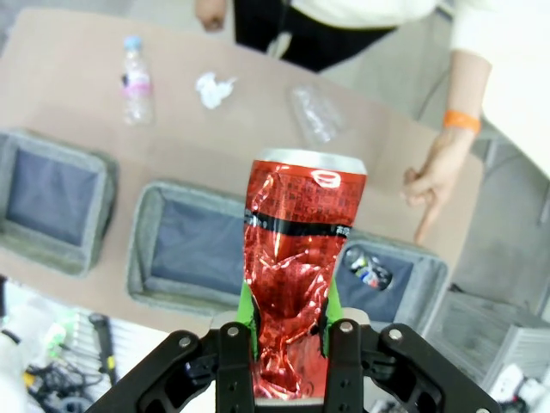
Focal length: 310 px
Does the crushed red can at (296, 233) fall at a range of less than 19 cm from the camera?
yes
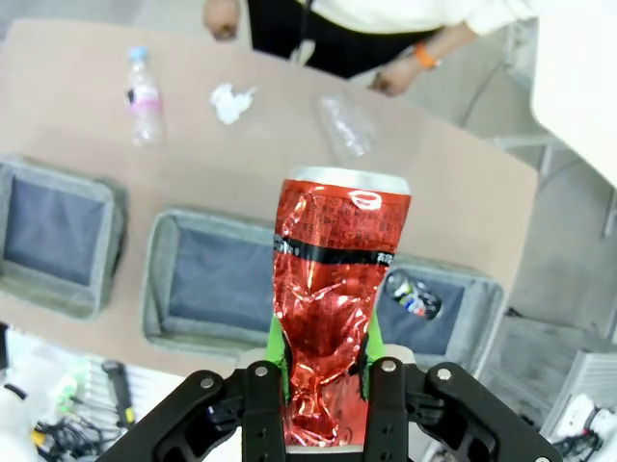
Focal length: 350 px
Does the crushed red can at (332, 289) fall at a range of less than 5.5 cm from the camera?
no
